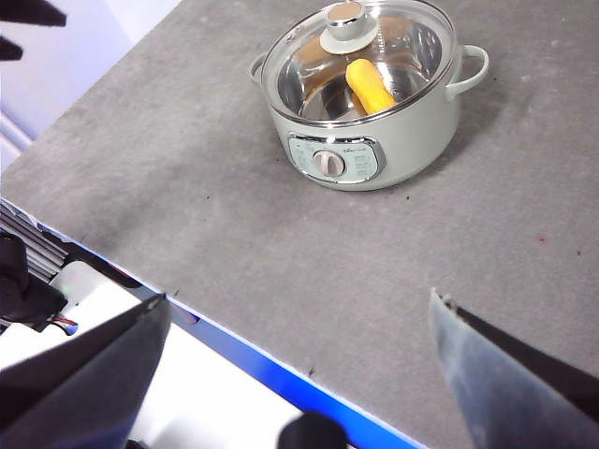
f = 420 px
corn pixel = (372, 84)
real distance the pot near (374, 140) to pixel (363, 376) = 25 cm.
